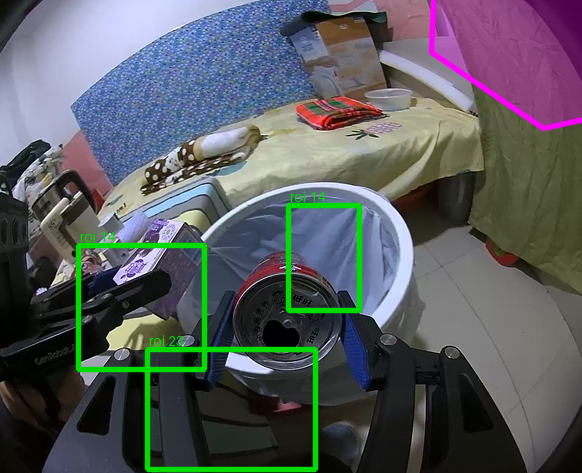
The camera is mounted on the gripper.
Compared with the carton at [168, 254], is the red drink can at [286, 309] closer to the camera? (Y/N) Y
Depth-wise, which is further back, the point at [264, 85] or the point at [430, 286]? The point at [264, 85], I'd say.
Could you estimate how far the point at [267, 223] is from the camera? The point at [267, 223] sits about 0.323 m away.
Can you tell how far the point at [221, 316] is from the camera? The depth is 0.091 m.
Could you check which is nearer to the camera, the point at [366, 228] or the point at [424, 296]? I'd say the point at [366, 228].
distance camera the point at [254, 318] That's 0.098 m.
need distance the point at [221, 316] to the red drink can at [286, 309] Around 0.029 m.
